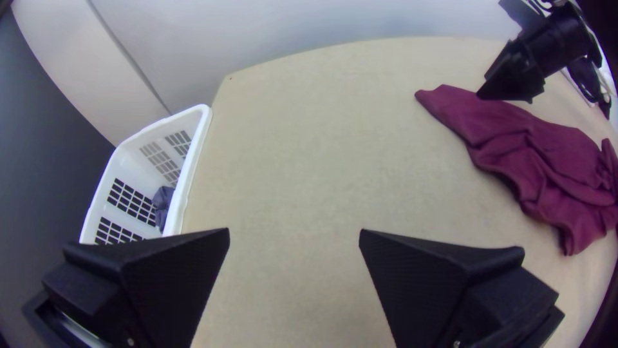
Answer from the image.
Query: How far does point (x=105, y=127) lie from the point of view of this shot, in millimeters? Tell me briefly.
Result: The estimated depth of point (x=105, y=127) from the camera is 847 millimeters.
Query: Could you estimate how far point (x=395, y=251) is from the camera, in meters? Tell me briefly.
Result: The estimated depth of point (x=395, y=251) from the camera is 0.074 meters.
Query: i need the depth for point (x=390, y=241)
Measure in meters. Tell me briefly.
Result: The camera sees point (x=390, y=241) at a depth of 0.078 meters.
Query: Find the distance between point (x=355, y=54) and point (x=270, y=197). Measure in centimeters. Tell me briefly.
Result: distance from point (x=355, y=54) to point (x=270, y=197) is roughly 33.8 centimeters
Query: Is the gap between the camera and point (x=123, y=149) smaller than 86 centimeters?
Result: yes
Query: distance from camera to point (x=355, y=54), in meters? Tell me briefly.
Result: Seen from the camera, point (x=355, y=54) lies at a depth of 0.391 meters.
